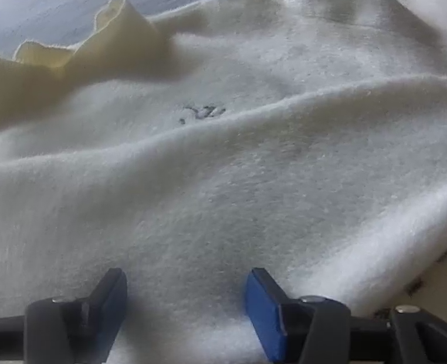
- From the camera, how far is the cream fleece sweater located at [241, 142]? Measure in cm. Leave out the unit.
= 20.9
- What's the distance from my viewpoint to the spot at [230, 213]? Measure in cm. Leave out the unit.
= 18.5
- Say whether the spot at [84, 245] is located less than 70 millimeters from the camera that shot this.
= no
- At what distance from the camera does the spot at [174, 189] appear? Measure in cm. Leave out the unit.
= 19.4
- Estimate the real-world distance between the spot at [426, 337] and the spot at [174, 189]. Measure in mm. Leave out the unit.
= 131
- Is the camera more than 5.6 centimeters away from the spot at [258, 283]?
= yes
